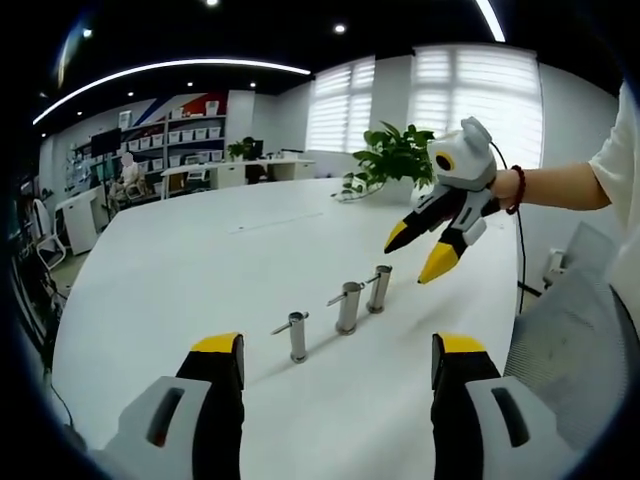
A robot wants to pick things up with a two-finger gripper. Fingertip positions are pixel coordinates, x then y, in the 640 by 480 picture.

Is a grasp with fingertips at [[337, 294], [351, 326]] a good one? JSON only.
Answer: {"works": true}

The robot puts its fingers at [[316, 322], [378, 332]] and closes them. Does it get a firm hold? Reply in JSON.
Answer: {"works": false, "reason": "slips"}

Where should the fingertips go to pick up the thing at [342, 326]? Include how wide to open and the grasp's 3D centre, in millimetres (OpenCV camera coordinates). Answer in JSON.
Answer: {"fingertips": [[336, 295], [364, 322]], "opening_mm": 53, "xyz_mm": [16, 72, 229]}

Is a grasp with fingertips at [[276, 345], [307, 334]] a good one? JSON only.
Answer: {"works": false, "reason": "too_narrow"}

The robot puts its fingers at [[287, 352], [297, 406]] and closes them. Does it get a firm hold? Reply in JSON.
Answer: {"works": false, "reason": "finger_hits_object"}

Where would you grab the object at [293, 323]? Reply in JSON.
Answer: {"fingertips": [[286, 318], [308, 360]]}

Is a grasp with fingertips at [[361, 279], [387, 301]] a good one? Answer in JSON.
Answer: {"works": true}

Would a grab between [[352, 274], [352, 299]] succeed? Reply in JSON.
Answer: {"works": false, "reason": "slips"}

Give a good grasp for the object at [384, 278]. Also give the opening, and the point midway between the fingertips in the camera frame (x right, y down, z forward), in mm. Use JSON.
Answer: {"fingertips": [[369, 278], [387, 299]], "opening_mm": 48, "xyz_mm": [57, 58, 269]}

